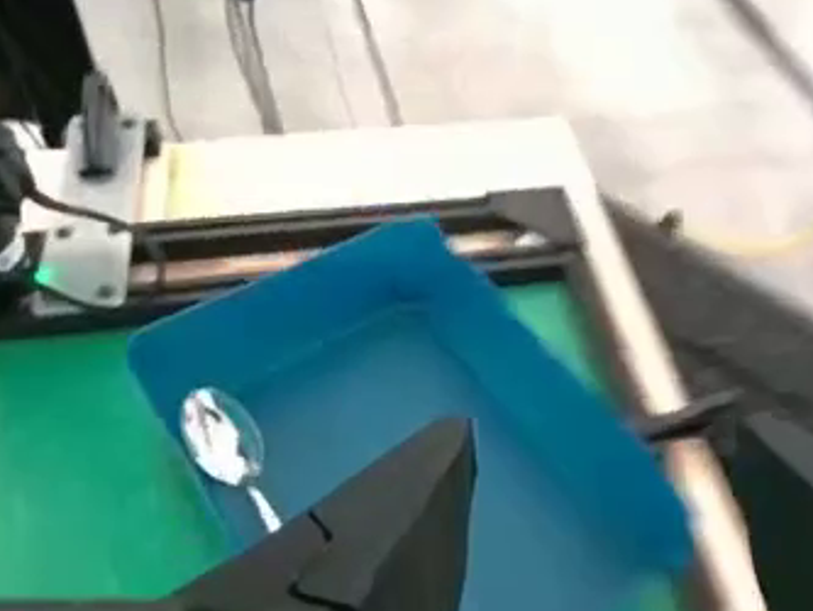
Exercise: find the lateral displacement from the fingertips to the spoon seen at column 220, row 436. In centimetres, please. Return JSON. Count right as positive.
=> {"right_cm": -17.6}
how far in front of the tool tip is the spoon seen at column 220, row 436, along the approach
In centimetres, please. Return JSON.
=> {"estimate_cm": 28.1}
